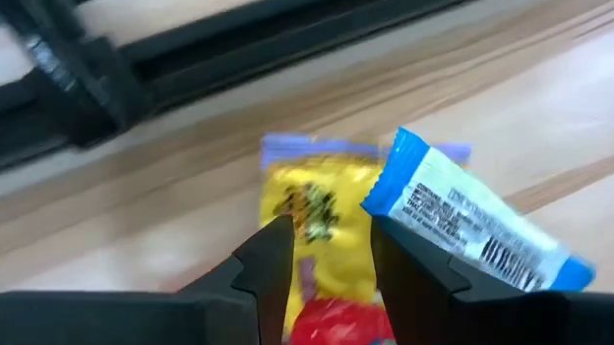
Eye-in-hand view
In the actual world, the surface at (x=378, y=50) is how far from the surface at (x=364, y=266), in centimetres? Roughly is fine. About 8 cm
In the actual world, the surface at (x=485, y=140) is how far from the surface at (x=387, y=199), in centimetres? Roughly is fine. About 6 cm
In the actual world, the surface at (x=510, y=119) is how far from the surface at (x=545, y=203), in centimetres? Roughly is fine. About 4 cm
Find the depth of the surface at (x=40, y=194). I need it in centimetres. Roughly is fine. About 11 cm
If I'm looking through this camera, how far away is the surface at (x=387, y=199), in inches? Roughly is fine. About 4 in
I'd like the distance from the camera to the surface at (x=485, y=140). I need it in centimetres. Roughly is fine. About 14 cm
